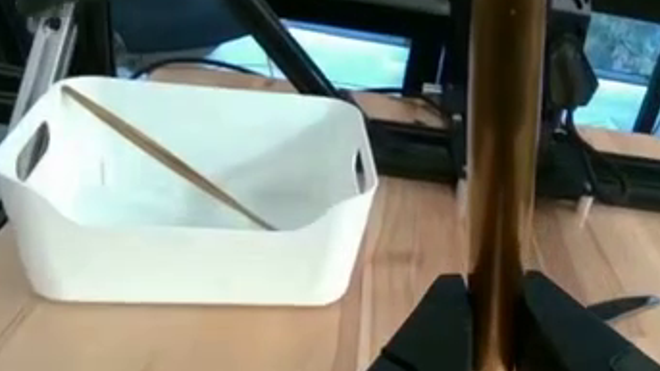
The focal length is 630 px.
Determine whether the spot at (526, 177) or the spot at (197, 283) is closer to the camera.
The spot at (526, 177)
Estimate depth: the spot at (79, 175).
44.7 centimetres
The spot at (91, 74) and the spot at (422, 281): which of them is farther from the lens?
The spot at (91, 74)
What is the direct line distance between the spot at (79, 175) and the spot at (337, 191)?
17.2 centimetres
